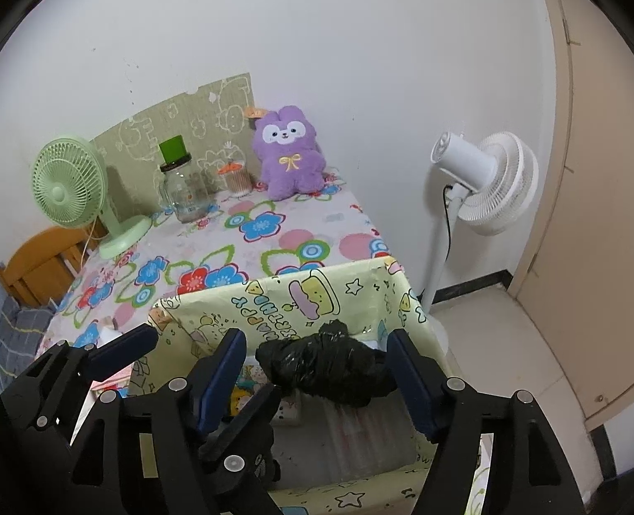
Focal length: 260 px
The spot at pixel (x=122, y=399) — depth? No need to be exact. Estimated at 59 millimeters.
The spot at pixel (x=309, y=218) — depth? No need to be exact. Estimated at 437 millimeters.
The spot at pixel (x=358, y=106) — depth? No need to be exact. Estimated at 551 millimeters.
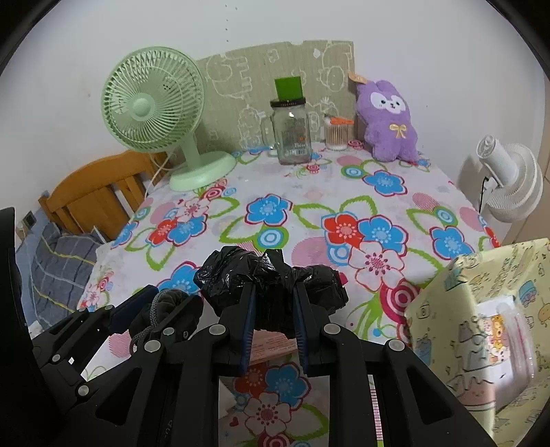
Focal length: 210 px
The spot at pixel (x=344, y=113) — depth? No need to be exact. Estimated at 468 millimeters.
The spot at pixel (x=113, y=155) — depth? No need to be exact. Estimated at 521 millimeters.
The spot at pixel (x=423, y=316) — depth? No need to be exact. Estimated at 129 millimeters.
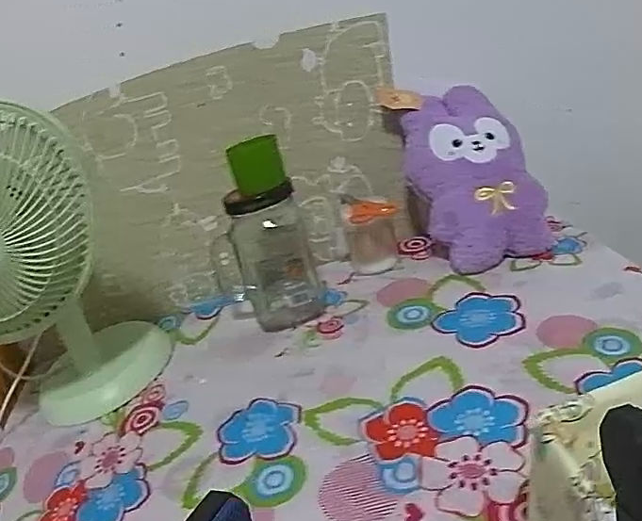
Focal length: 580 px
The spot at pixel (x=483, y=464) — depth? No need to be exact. Estimated at 349 millimeters.
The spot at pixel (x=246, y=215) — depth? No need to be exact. Estimated at 559 millimeters.
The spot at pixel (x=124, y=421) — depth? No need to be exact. Estimated at 524 millimeters.
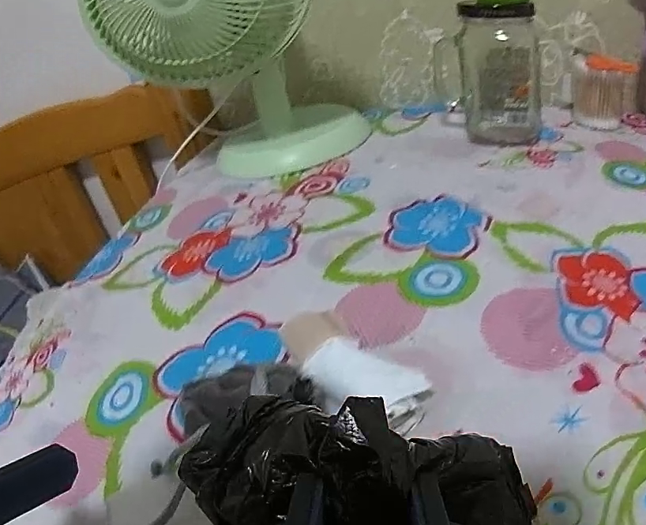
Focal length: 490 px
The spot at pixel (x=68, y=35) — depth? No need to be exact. Estimated at 628 millimeters.
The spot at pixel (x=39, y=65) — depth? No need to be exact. Estimated at 666 millimeters.
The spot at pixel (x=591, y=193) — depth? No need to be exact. Estimated at 343 millimeters.
